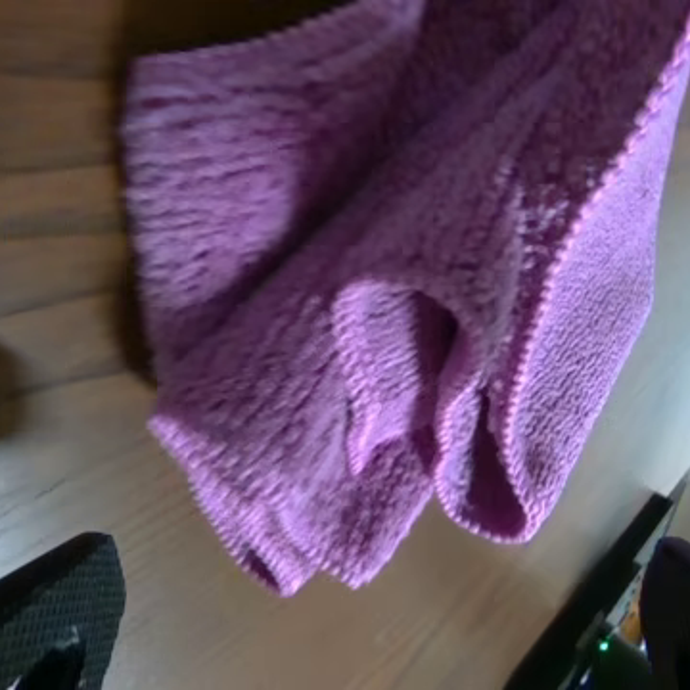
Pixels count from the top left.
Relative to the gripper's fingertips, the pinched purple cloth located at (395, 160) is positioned four millimetres right, fifty-two millimetres up and fifty-two millimetres forward.
